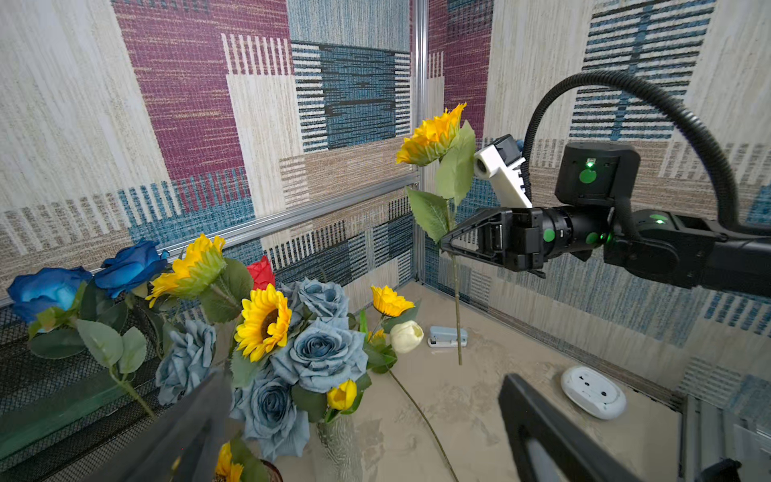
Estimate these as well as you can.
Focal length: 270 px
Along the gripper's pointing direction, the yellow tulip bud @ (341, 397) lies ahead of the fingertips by 0.111 m.
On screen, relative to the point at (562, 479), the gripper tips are higher.
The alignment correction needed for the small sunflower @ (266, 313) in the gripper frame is 0.123 m to the left and 0.128 m down.
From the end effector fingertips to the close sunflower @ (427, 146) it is 0.255 m.
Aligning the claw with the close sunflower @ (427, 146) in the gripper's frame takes 0.060 m to the right and 0.035 m up.
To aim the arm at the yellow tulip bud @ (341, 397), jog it 0.032 m to the left and 0.173 m down.
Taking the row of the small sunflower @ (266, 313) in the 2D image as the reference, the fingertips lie below it.
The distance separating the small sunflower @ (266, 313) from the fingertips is 0.250 m.
